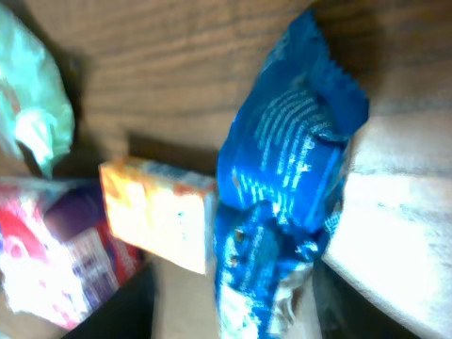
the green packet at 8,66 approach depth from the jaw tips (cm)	11.5
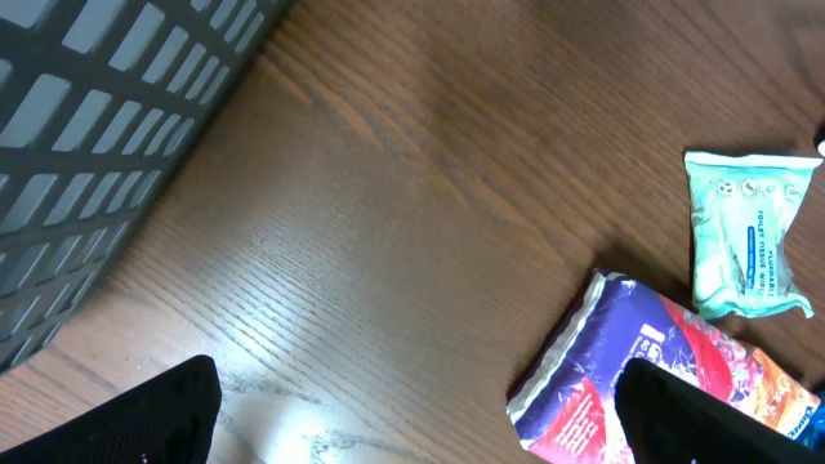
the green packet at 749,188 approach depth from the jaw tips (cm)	20.6
